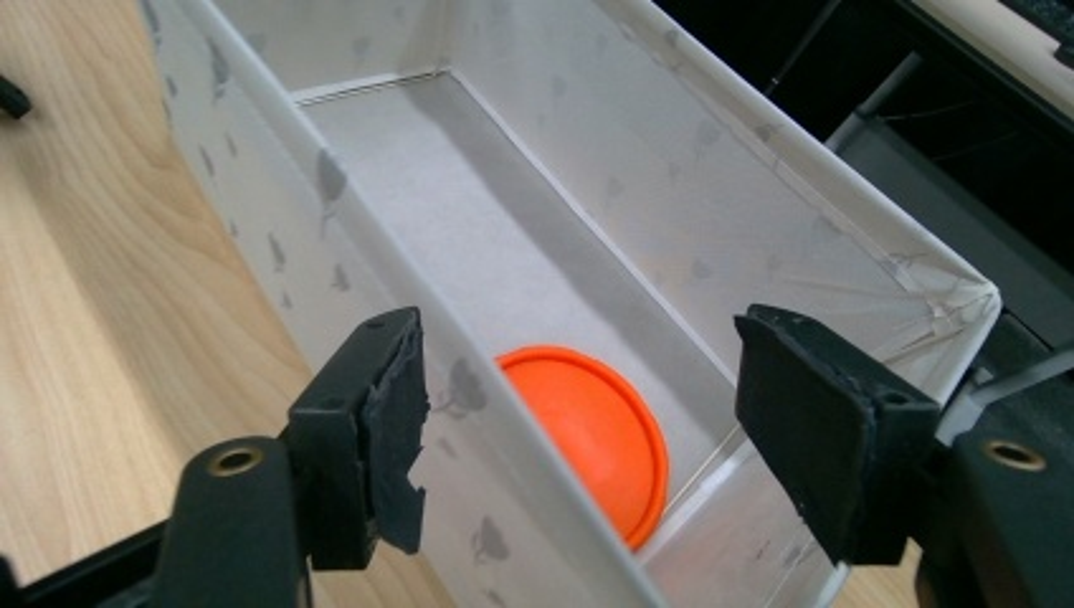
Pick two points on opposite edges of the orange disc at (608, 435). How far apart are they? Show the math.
True span ≈ 13.8 cm
Opposite edges: (542, 344), (663, 510)
Apparent span = √((663 - 542)² + (510 - 344)²) = 205 px
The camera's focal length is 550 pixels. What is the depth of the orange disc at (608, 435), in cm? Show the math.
Distance = focal length × true span / apparent span = 550 × 13.8 / 205 = 37.0 cm
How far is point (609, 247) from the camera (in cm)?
49.4
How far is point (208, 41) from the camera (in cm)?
24.6
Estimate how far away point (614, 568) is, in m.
0.160
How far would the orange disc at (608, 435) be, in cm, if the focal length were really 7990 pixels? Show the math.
Distance = focal length × true span / apparent span = 7990 × 13.8 / 205 = 537.9 cm
